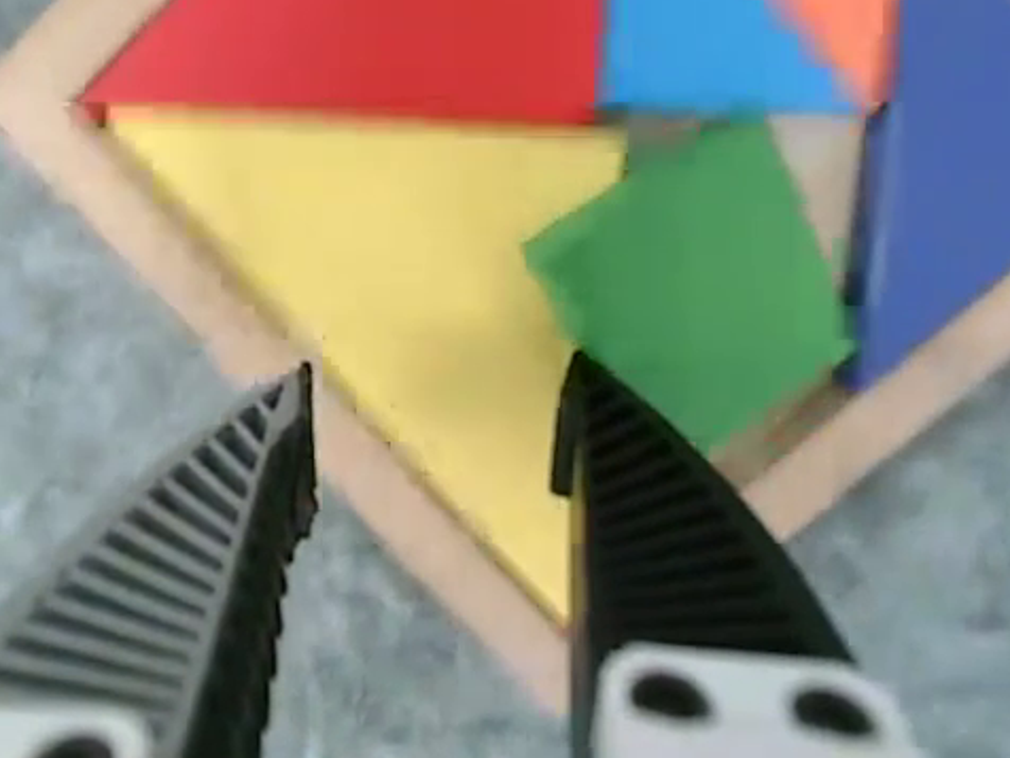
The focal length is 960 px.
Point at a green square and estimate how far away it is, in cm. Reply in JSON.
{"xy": [701, 283], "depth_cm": 11.9}
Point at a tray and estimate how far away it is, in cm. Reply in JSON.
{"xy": [43, 98], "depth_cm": 11.9}
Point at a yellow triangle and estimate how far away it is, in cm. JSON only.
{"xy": [372, 230], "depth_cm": 12.2}
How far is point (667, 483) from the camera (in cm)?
10.2
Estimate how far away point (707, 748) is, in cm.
6.8
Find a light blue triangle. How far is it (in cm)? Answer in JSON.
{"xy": [701, 7], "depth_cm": 11.2}
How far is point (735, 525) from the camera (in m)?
0.095
